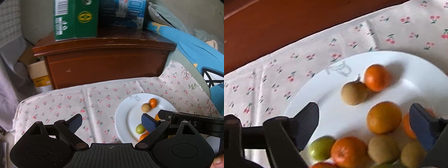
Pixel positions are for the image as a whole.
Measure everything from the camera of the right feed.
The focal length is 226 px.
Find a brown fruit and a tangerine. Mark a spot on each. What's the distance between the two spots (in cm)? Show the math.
Brown fruit: pixel (355, 92), depth ≈ 23.7 cm
Tangerine: pixel (377, 77), depth ≈ 23.7 cm
Difference in the image plane ≈ 2.9 cm
Depth difference = 23.7 - 23.7 = 0.0 cm
Total distance = √(difference in the image plane² + depth difference²) = √(2.9² + 0.0²) = 2.9 cm
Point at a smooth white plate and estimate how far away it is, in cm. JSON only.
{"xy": [436, 81], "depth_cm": 22.7}
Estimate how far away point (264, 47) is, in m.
0.361
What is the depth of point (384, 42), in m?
0.308
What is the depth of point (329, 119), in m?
0.244
